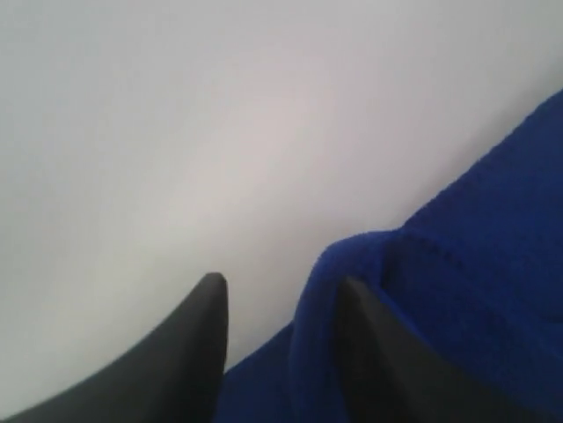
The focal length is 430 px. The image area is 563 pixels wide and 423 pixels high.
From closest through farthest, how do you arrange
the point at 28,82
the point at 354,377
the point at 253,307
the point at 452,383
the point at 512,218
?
the point at 452,383 < the point at 354,377 < the point at 512,218 < the point at 253,307 < the point at 28,82

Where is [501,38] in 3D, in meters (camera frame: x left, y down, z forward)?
(-0.084, -0.059, 0.167)

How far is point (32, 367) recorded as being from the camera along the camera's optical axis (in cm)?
19.3

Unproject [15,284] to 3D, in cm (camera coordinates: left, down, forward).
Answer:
(12.2, 4.1, 20.2)

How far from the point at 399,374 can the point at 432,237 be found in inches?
3.29

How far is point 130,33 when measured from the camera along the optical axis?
8.19 inches

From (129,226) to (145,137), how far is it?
4.0 cm

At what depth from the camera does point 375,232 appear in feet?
0.549

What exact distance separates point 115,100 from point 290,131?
3.37 inches

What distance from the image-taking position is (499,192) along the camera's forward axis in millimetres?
149

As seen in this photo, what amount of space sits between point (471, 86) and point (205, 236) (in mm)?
121

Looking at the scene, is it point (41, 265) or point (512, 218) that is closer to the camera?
point (512, 218)

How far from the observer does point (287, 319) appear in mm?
172

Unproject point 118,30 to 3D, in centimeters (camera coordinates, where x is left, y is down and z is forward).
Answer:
(7.8, -7.9, 21.0)

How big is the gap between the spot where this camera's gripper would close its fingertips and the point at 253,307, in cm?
5.7

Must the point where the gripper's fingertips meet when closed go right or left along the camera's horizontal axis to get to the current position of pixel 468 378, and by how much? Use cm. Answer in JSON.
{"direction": "right", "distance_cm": 3.2}

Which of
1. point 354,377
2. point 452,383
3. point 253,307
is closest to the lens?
point 452,383

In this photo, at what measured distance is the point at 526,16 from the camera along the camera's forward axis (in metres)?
0.166

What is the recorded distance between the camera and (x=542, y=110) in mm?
160

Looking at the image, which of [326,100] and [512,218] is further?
[326,100]

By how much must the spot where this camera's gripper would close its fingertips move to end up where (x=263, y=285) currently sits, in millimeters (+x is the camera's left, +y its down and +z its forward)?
(6, 5, 55)

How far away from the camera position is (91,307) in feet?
0.626

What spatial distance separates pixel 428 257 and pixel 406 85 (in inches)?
2.75

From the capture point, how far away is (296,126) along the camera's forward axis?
18.2 centimetres

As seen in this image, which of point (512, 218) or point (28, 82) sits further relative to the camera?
point (28, 82)

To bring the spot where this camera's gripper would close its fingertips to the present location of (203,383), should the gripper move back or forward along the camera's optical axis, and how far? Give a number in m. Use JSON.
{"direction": "back", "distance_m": 0.030}

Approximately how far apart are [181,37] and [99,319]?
0.131 metres
